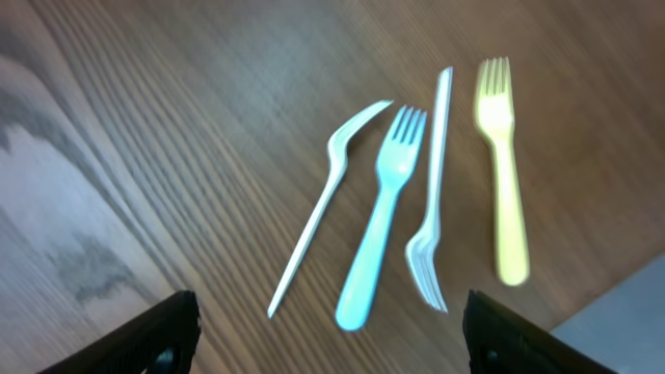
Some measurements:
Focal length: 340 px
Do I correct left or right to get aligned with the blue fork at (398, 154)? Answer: Right
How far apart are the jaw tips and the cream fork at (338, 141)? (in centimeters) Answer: Approx. 15.7 centimeters
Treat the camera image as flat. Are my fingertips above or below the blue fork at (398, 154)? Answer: Below
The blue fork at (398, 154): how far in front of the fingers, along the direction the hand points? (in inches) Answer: Approx. 6.1 inches
